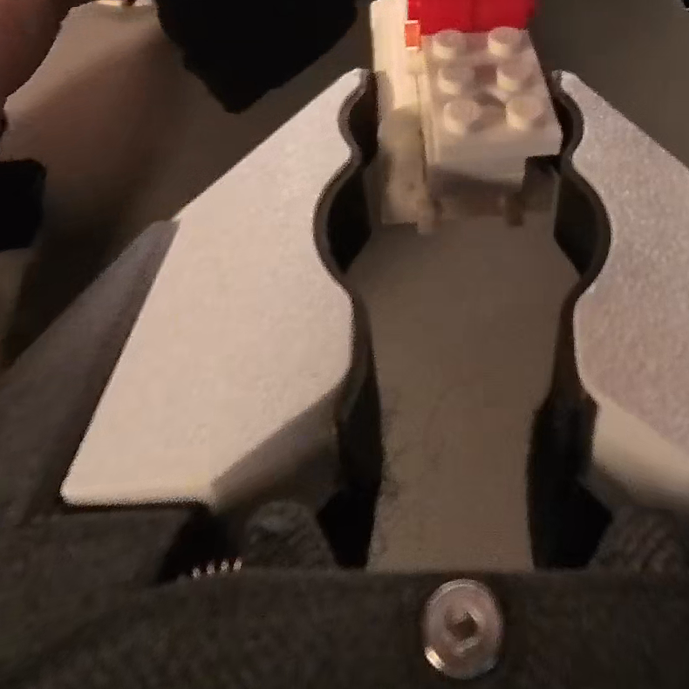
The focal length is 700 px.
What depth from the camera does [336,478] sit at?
80 mm

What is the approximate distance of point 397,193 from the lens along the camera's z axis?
0.120 metres

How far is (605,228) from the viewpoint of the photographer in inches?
3.49

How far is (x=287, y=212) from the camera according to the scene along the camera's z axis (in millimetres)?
96

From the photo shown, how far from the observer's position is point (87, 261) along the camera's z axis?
23.0cm

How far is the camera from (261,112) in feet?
0.790

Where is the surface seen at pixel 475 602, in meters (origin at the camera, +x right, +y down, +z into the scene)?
(0.010, 0.018, 0.058)

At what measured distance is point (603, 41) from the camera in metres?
0.243

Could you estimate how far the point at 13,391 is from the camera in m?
0.082

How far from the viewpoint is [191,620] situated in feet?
0.198
